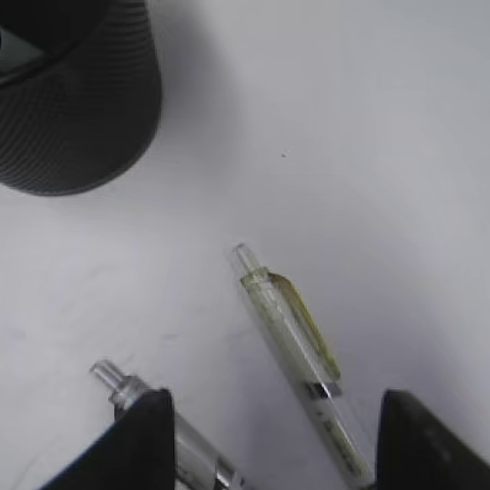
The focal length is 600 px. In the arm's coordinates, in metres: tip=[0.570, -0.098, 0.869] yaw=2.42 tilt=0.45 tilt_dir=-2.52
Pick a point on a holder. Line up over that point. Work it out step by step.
Holder: pixel (53, 123)
Where the gripper would land: (240, 379)
Offset right in the image ≈ -0.051 m
Offset up in the image ≈ 0.071 m
Image right, in the arm's axes = (cos(yaw), sin(yaw)) = (cos(2.42), sin(2.42)) = (-0.751, 0.661)
Image up, in the arm's axes = (-sin(yaw), cos(yaw)) = (-0.661, -0.751)
Move = offset right × image right + offset up × image up = -0.051 × (-0.751, 0.661) + 0.071 × (-0.661, -0.751) = (-0.009, -0.087) m
Target = tip + move = (0.570, -0.098) + (-0.009, -0.087) = (0.561, -0.185) m
Distance to move = √((-0.009)² + (-0.087)²) = 0.087 m
Lined up to begin with (within 0.02 m)? 0.087 ≥ 0.02, so no
